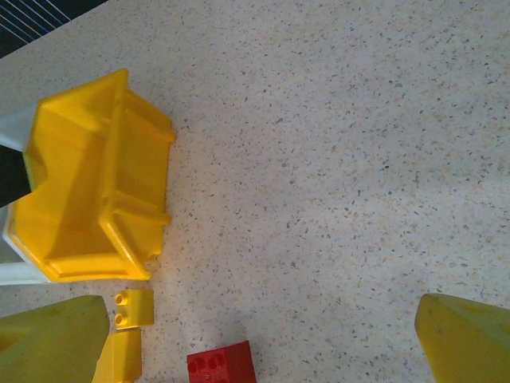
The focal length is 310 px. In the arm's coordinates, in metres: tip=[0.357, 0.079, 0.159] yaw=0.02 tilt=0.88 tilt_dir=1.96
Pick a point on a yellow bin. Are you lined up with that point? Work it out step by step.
Yellow bin: pixel (110, 221)
Where the gripper would land, going straight down: (344, 307)
Offset right in the picture ≈ -0.156 m
Offset up in the picture ≈ 0.063 m
Picture right, in the arm's axes = (cos(yaw), sin(yaw)) = (cos(0.02), sin(0.02)) = (1.000, 0.020)
Picture up, in the arm's axes = (-sin(yaw), cos(yaw)) = (-0.020, 1.000)
Move = offset right × picture right + offset up × picture up = -0.156 × (1.000, 0.020) + 0.063 × (-0.020, 1.000) = (-0.157, 0.060) m
Goal = tip + move = (0.357, 0.079) + (-0.157, 0.060) = (0.200, 0.139) m
Length of the move = √((-0.157)² + 0.060²) = 0.168 m
Lined up (within 0.02 m)? 0.168 ≥ 0.02, so no
